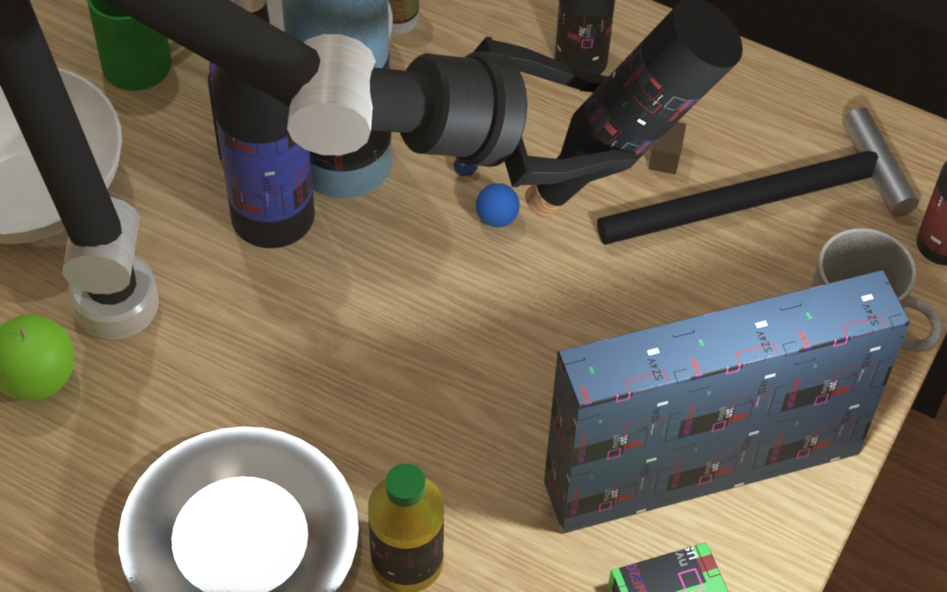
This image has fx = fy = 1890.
The bottle at (406, 530) lies at roughly 143cm from the camera.
Measured from the camera, the plate at (239, 517) is 154cm away.
The Euclidean distance from the plate at (239, 517) to the bottle at (406, 530) measures 18cm.
The distance between the lens and the hammer at (777, 187) is 172cm.
The block at (668, 150) appears at a camera distance of 173cm.
Between the surface at (623, 186) and the surface at (632, 354), the one more in the foreground is the surface at (632, 354).
